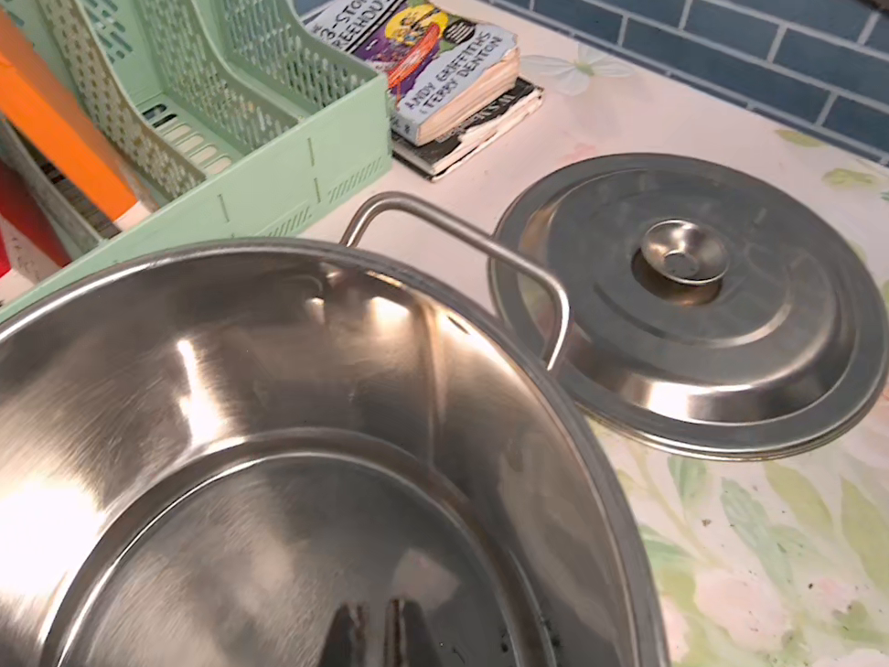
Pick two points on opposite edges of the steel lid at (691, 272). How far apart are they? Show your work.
Actual size ≈ 24.7 cm
Edge pixels: (641, 153), (769, 458)
Size in pixels = √((769 - 641)² + (458 - 153)²) = 331 px
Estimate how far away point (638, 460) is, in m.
0.37
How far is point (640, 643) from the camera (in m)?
0.16
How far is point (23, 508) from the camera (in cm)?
26.9
